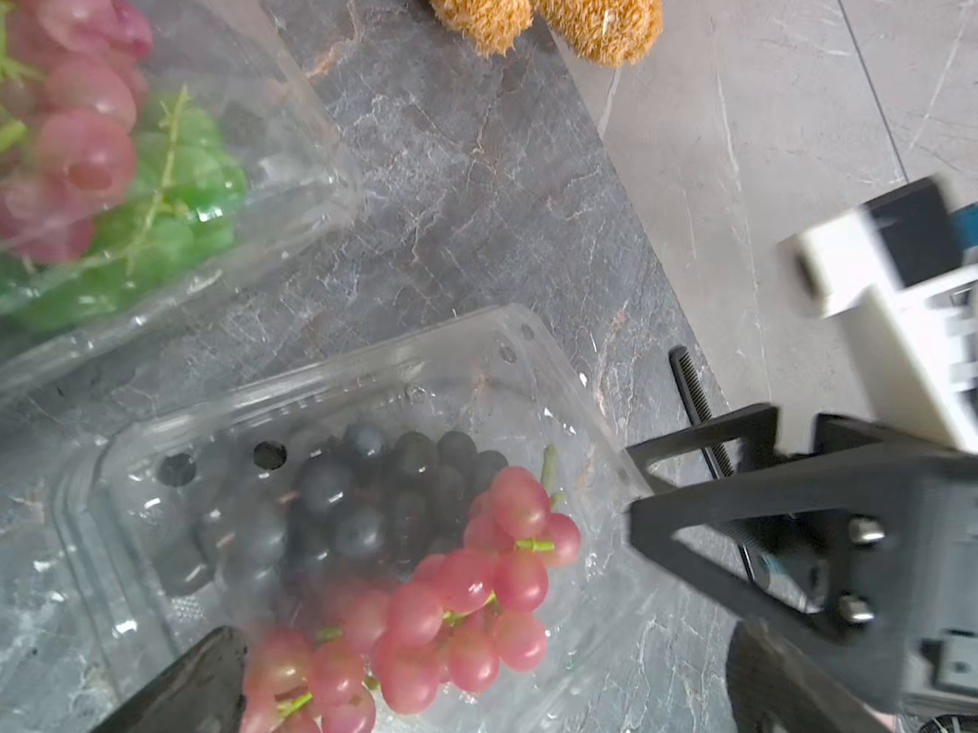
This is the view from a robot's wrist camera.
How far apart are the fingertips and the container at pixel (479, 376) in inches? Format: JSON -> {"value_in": 7.7}
